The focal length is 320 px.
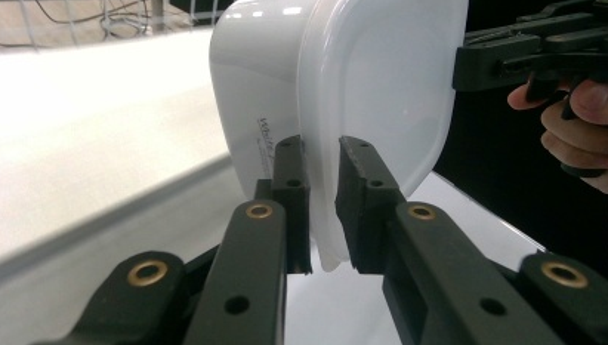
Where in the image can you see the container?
(342, 89)

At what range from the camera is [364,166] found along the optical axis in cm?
9.5

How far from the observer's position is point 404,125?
184mm

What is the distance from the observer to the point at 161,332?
0.169 feet

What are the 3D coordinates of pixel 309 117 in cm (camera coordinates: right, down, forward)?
(0.2, -2.2, 12.8)

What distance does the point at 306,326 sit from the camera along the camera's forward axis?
34.5 cm

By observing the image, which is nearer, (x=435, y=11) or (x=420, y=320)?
(x=420, y=320)

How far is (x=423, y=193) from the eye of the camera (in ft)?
1.82

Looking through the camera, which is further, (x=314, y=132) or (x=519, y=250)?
(x=519, y=250)

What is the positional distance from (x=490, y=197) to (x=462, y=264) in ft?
2.31

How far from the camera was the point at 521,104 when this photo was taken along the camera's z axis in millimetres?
203

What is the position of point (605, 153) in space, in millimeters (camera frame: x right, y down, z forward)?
(173, -11, 184)

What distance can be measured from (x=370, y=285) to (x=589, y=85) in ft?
1.02

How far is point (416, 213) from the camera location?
7.9cm

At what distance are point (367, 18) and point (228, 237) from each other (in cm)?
10.4

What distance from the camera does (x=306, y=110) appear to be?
129 millimetres

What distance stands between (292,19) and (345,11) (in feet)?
0.10
